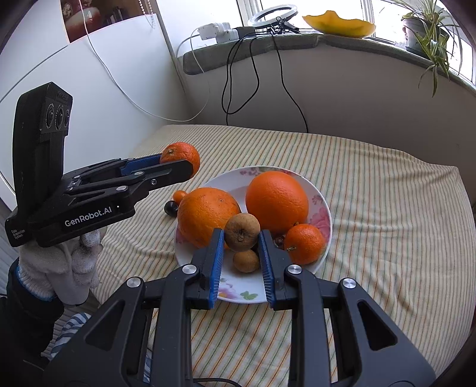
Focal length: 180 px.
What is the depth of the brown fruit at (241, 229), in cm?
12.3
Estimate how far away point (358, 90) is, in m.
0.312
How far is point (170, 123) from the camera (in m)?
0.560
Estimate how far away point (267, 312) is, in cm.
15.0
